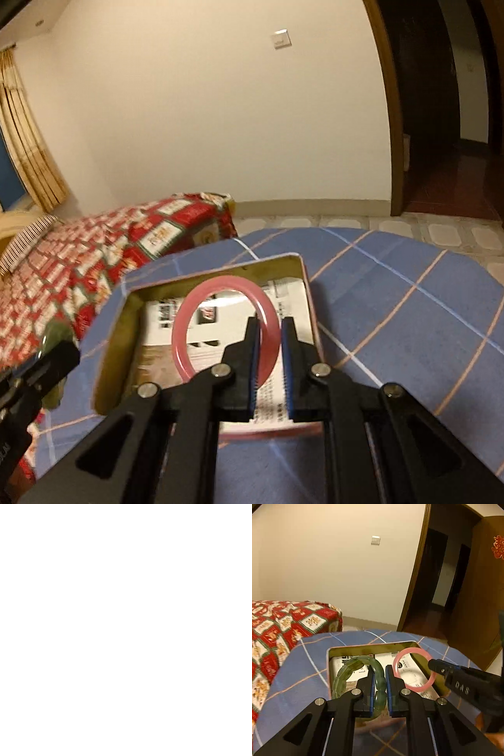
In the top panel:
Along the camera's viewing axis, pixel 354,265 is 232 mm out.
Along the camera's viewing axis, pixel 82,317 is 314 mm out.
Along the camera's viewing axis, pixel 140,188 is 1814 mm out.
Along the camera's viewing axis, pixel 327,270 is 241 mm out.
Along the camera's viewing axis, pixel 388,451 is 41 mm out.
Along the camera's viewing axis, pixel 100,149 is 1639 mm out.
